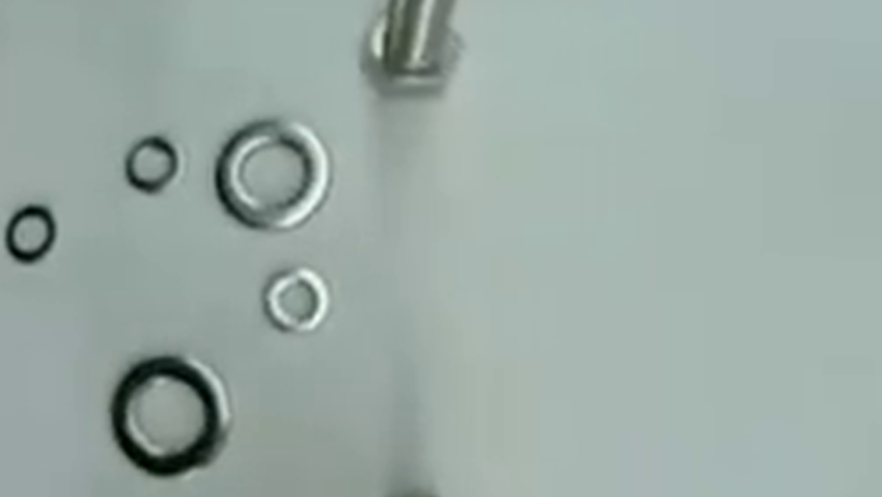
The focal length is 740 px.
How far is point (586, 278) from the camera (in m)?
0.233
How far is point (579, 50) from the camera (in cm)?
25.6
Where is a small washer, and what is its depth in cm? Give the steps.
Location: (257, 138)
Edges: (218, 175), (327, 175)
Apparent span = 327 - 218 = 109 px
Real span ≈ 3.5 cm
Distance = focal length × real span / apparent span = 740 × 3.5 / 109 = 23.8 cm
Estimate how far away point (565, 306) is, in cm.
23.0
